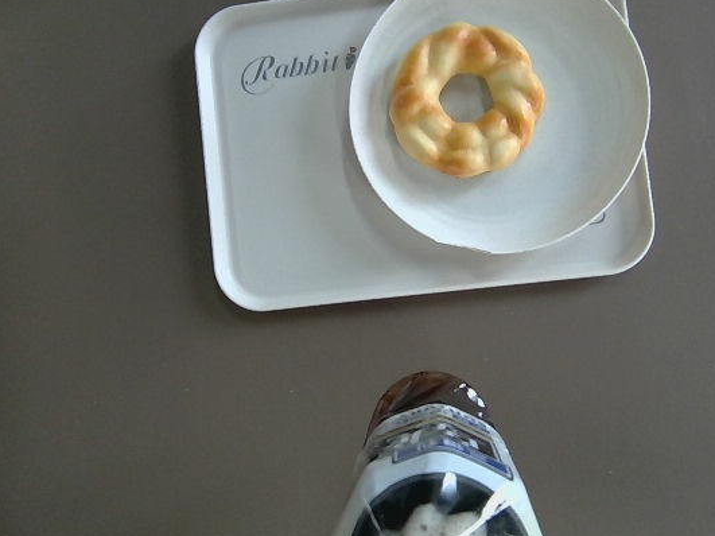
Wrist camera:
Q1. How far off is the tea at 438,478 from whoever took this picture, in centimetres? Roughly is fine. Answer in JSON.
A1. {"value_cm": 18}

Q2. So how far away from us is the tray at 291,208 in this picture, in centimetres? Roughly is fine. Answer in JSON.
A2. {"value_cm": 45}

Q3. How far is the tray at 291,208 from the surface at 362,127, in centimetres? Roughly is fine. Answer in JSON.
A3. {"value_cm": 8}

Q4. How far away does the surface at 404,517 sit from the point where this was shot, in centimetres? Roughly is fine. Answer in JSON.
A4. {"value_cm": 17}

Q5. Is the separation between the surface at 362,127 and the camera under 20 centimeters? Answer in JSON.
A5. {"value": false}

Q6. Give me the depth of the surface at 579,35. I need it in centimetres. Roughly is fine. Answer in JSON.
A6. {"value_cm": 42}

